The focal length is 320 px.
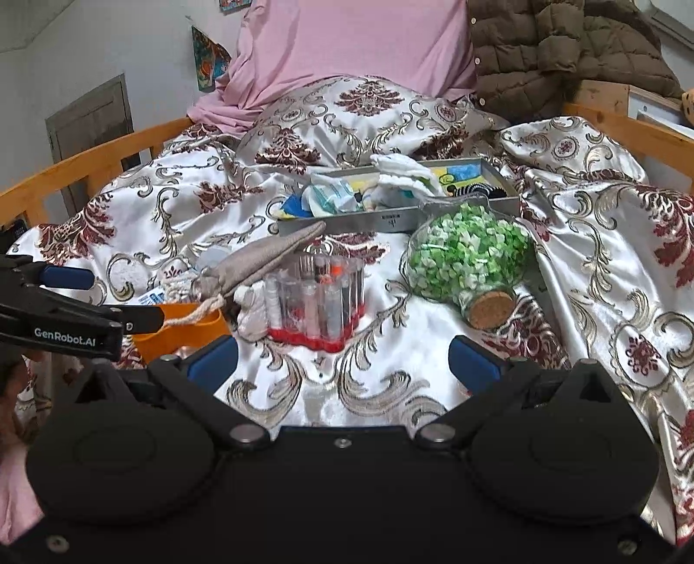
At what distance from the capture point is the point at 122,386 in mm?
65

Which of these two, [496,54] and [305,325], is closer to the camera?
[305,325]

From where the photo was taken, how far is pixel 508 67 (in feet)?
2.284

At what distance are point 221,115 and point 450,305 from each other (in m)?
0.971

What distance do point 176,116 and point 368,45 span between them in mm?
972

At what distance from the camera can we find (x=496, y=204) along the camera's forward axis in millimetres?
393

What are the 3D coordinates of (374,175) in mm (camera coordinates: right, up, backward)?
(65, 187, -655)

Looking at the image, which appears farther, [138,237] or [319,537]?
[138,237]

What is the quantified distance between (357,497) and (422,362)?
0.739 feet

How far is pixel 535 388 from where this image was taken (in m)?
0.074

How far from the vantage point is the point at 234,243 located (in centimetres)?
47.6

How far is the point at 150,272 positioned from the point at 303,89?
2.488 feet

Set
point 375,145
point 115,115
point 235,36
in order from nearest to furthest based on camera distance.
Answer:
1. point 375,145
2. point 235,36
3. point 115,115

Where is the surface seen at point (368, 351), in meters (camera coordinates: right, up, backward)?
(0.022, -0.078, -0.285)

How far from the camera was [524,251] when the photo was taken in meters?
0.304

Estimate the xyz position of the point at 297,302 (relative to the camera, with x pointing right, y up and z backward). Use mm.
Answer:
(-40, -33, -278)

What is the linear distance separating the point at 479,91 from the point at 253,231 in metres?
0.790

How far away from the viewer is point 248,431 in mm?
56

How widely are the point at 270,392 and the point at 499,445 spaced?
0.226 meters

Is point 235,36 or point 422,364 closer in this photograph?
point 422,364

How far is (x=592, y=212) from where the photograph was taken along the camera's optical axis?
0.321m

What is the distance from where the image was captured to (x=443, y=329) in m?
0.284

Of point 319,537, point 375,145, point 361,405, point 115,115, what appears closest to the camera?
point 319,537
